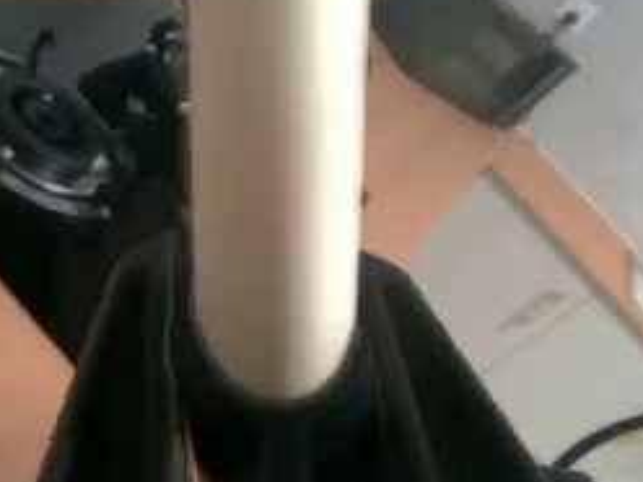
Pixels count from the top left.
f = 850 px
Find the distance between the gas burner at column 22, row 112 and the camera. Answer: 25.6 in or so.
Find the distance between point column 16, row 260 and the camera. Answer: 23.0 in or so.
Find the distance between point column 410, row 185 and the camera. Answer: 46.5 in or so.
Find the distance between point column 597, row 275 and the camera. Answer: 57.7 in or so.
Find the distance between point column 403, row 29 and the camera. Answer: 59.3 in or so.
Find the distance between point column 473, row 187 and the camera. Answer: 58.1 in or so.
